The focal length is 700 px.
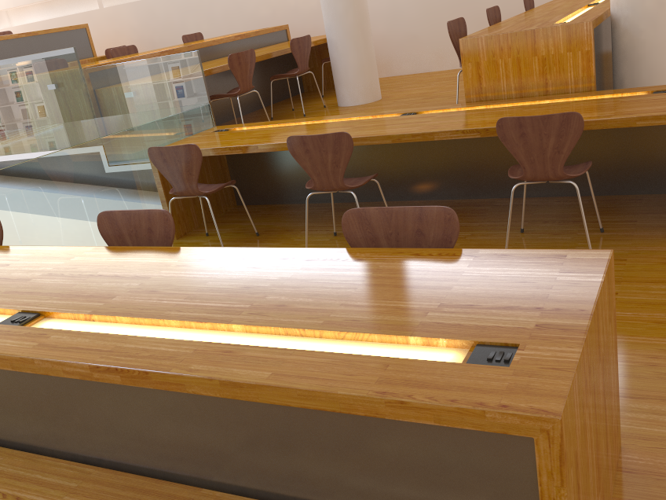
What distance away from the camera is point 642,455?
6.27ft

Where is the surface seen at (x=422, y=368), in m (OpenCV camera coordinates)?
(0.18, 0.24, 1.38)

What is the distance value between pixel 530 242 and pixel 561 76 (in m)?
1.08

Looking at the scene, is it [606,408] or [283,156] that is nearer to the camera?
[606,408]

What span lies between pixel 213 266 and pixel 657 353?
154 cm

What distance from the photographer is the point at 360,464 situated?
4.66 feet

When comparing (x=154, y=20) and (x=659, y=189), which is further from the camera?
(x=154, y=20)

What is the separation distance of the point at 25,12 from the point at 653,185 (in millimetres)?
10056

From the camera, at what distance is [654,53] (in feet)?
13.4

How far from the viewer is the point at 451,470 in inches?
51.9

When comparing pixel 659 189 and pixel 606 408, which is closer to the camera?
pixel 606 408

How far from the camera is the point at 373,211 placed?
2175 millimetres

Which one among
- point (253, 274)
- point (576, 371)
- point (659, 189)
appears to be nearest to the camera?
point (576, 371)

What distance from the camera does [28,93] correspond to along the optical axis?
18.8ft

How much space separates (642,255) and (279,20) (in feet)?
21.5

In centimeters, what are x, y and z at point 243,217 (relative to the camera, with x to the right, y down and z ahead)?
(-64, -23, 497)

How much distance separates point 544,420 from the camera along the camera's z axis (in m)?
1.17

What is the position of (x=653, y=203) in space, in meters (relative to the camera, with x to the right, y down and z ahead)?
(1.76, -0.26, 3.78)

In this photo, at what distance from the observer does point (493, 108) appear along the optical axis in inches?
155

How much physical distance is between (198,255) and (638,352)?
1557 mm

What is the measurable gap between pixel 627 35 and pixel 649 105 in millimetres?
1054

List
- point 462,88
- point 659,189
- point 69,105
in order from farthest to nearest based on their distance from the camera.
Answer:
point 462,88 → point 69,105 → point 659,189

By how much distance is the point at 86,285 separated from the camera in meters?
2.23
